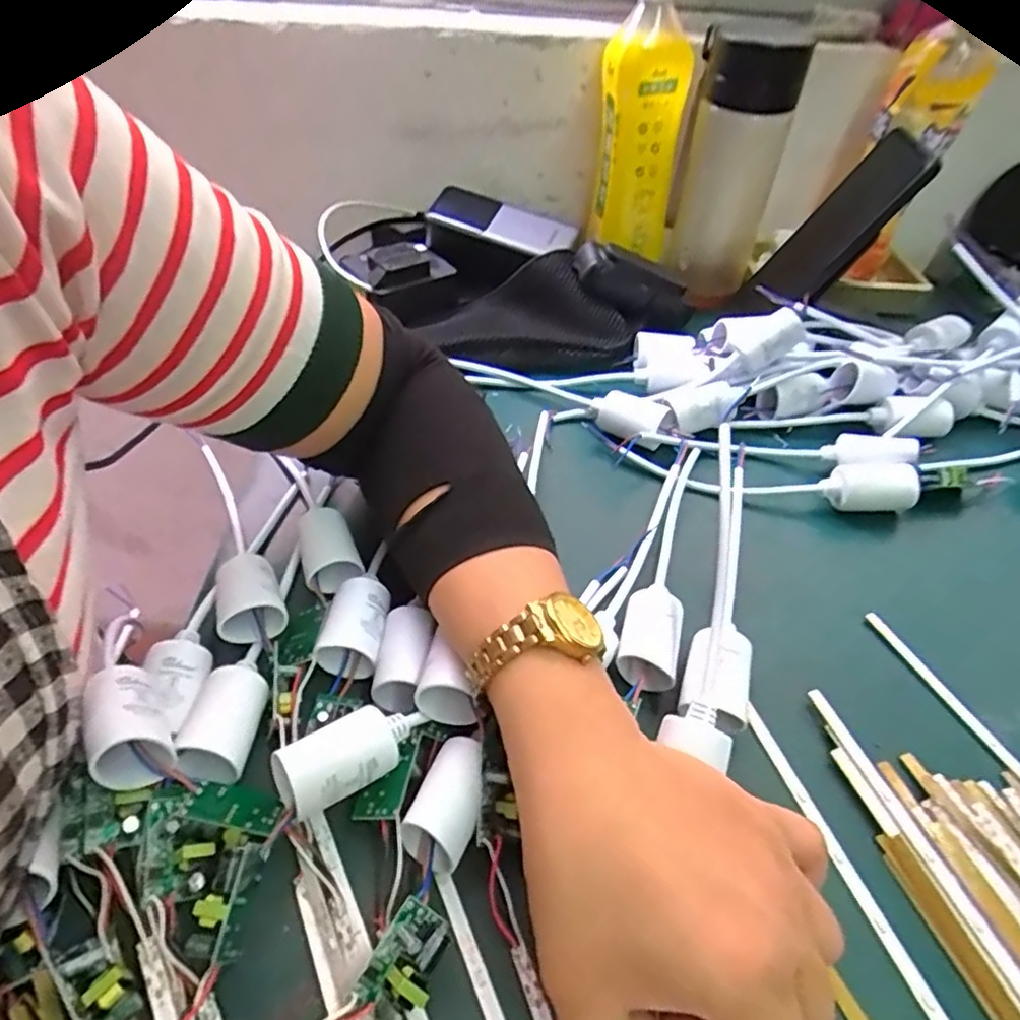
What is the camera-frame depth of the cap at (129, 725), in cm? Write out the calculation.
Edge pixels: (127, 665), (127, 792)
True size across the view ≈ 4.9 cm
Size in pixels = 792 − 665 = 127 px
Focal length ≈ 650 px
Distance = focal length × true size / size in pixels = 650 × 4.9 / 127 = 25.1 cm
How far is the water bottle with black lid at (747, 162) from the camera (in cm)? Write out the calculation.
Edge pixels: (771, 21), (691, 302)
True size across the view ≈ 23.3 cm
Size in pixels = √((771 − 691)² + (302 − 21)²) = 292 px
Distance = focal length × true size / size in pixels = 650 × 23.3 / 292 = 51.9 cm
